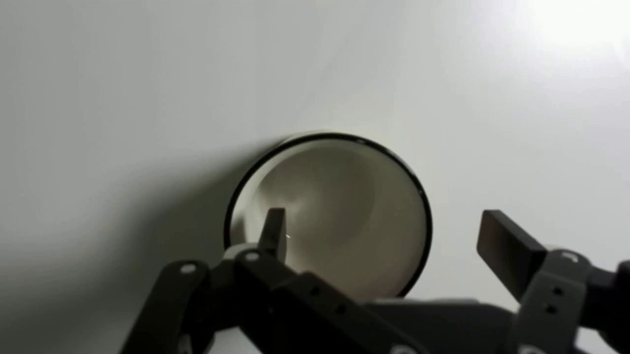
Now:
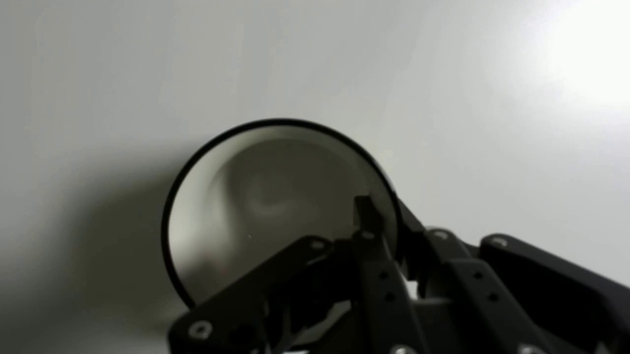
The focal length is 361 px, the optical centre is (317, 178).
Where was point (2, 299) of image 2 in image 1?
[42, 334]
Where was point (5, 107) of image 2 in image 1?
[10, 169]
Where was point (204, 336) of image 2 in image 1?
on the gripper
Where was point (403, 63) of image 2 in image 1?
[364, 79]
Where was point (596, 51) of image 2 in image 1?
[541, 43]
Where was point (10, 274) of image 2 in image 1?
[45, 312]
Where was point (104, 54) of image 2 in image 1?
[90, 109]
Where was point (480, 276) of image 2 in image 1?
on the gripper
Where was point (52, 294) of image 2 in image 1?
[85, 324]
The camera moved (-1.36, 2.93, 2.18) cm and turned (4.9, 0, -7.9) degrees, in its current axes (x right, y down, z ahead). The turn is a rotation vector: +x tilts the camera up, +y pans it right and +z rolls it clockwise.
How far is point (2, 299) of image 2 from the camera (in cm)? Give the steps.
Same point in image 1: (42, 334)
Lens distortion: small
With the camera's turn undone = (42, 334) rotated by (-4.9, 0, 7.9) degrees = (10, 330)
Disparity in y = 330 - 299 = 31 px
Pixels from centre = 330 - 178 = 152 px
Depth = (focal length * move down - pixels from centre * move ahead) / disparity = (361 * 2.93 - 152 * 2.18) / 31 = (1057.73 - 331.36) / 31 = 726.37 / 31 = 23.4 cm
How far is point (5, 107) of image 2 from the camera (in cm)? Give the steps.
Same point in image 1: (10, 169)
Lens distortion: small
With the camera's turn undone = (10, 169) rotated by (-4.9, 0, 7.9) degrees = (13, 158)
Disparity in y = 158 - 107 = 51 px
Pixels from centre = 158 - 178 = -20 px
Depth = (focal length * move down - pixels from centre * move ahead) / disparity = (361 * 2.93 - (-20) * 2.18) / 51 = (1057.73 - (-43.6)) / 51 = 1101.33 / 51 = 21.6 cm
